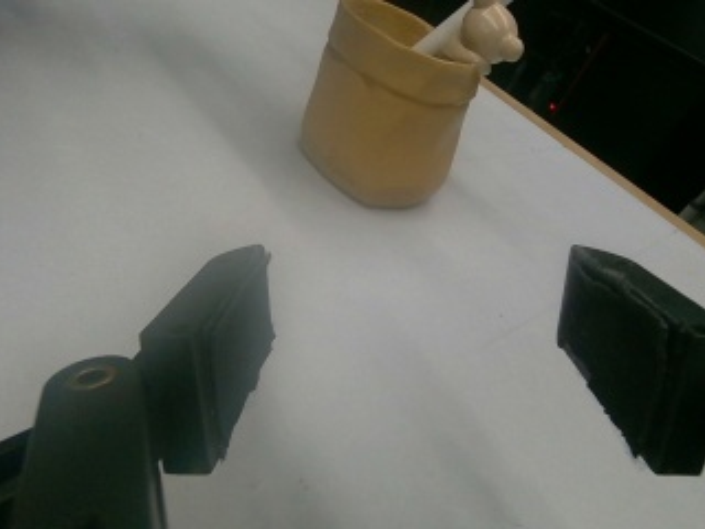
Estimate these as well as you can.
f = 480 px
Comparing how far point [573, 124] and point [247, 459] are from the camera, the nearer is point [247, 459].
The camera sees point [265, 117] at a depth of 279 mm.
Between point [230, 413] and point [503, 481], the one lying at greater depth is point [503, 481].
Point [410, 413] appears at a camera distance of 163 mm.
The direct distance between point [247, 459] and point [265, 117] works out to 201 mm.
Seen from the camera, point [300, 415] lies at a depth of 149 mm.
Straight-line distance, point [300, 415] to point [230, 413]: 71 mm.
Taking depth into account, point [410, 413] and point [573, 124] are 1778 mm apart.
